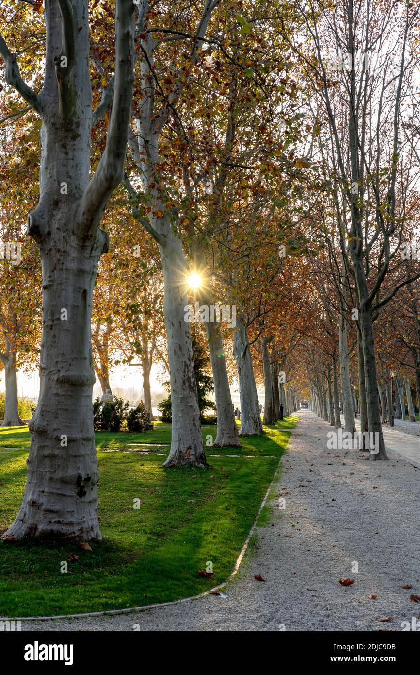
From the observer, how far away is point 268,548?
21.9ft

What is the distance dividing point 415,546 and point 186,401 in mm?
6977

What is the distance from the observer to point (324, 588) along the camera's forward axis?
5191 mm

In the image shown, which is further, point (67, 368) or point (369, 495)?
point (369, 495)

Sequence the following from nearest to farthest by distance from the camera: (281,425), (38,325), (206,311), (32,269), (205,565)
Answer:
(205,565), (32,269), (206,311), (38,325), (281,425)

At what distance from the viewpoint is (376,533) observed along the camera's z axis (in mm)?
7473

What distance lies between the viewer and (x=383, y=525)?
7949 mm

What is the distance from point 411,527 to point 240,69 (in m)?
8.04

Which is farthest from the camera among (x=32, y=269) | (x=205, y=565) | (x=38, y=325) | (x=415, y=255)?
(x=415, y=255)

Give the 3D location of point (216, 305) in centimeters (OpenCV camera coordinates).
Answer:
(21, -111, 1773)

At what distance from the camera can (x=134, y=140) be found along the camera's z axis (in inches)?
512

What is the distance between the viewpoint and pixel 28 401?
118ft

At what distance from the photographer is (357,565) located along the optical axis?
586 cm

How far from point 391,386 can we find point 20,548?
1408 inches

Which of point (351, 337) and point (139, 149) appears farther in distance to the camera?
point (351, 337)

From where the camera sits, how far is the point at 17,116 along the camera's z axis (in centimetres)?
1167

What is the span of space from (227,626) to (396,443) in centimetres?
2064

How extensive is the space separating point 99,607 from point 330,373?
36.8m

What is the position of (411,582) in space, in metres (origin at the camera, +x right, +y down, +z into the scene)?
(2.11, 2.57, 5.42)

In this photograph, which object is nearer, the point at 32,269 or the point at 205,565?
the point at 205,565

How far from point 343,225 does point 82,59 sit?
42.6 ft

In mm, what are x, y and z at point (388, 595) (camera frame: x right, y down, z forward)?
(1741, 2513, 5035)

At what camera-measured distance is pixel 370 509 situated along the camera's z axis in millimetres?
9148
